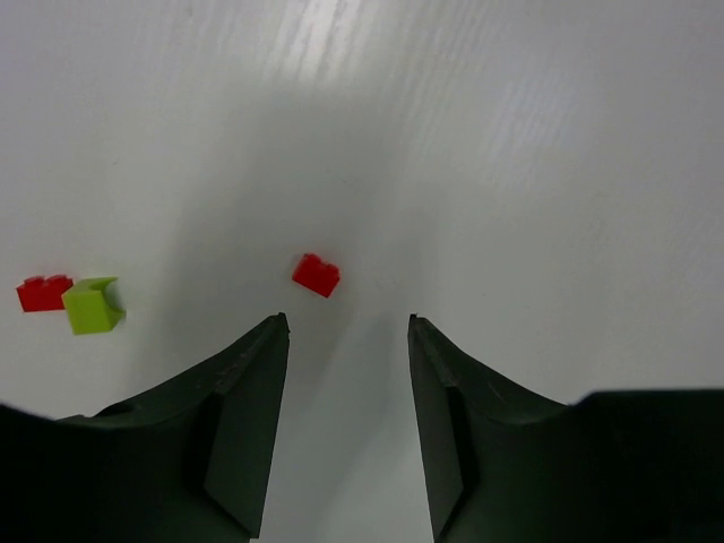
the lime yellow-green lego located at <92, 316> approach depth from the gripper tips: 0.7 cm.
sideways move to the lime yellow-green lego located at <92, 316>: Left 9.1 cm.
the small red lego located at <315, 274> lateral offset from jaws: Left 1.3 cm.
